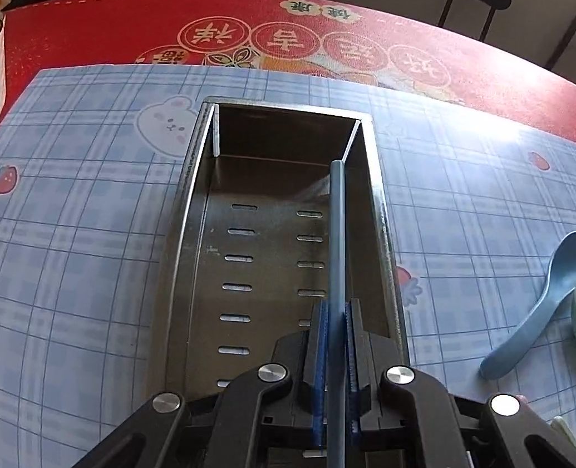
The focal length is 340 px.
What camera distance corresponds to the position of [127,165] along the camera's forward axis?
0.649ft

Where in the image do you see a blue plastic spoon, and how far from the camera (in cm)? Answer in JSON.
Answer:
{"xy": [543, 306], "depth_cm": 15.8}

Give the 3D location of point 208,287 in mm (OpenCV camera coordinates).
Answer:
(-40, 27, 165)

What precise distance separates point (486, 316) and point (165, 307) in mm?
171

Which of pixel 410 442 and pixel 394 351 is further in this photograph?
pixel 394 351

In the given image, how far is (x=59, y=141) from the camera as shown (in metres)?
0.201

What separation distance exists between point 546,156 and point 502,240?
6.08 inches

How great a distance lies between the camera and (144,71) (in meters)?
0.250

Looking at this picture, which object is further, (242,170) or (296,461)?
(242,170)

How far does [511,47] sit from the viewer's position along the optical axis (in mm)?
1000

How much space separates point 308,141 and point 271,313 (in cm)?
10.2

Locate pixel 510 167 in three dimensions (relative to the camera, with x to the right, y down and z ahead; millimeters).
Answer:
(191, -57, 248)

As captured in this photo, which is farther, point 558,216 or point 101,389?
point 558,216

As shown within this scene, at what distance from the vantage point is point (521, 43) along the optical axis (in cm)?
97.6

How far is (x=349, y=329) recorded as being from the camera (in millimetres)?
103

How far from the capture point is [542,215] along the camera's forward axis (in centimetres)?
22.3

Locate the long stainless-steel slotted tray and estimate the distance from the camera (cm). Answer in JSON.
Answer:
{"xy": [181, 206], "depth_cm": 14.1}

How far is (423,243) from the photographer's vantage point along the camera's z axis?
0.195 m

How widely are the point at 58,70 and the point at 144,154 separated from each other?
0.169 m

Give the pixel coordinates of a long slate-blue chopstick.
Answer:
[337, 239]
